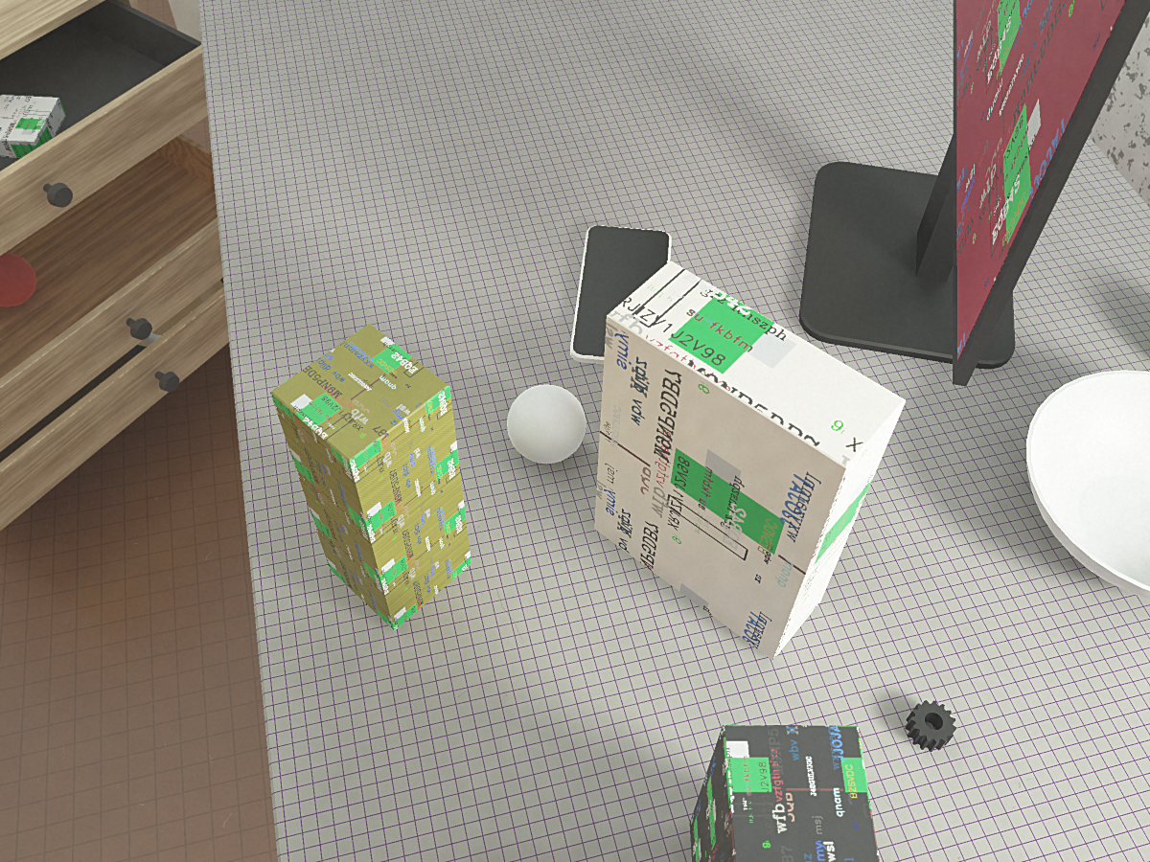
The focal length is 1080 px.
Which is further into the scene, pixel <82, 87> or pixel <773, 533>? -> Pixel <82, 87>
I need to know which of the box @ <732, 453> and the gear @ <936, 720> is farther from the camera. -> The gear
Next, the distance between the monitor @ <1000, 189> and pixel <82, 87>. Use inches. -> 47.5 inches
Of the two, pixel <826, 578> and pixel <1099, 356>, which one is farther back? -> Pixel <1099, 356>
Give the 3D distance separating the gear @ <936, 720> and the box @ <732, 453>. Use inches. -> 9.2 inches
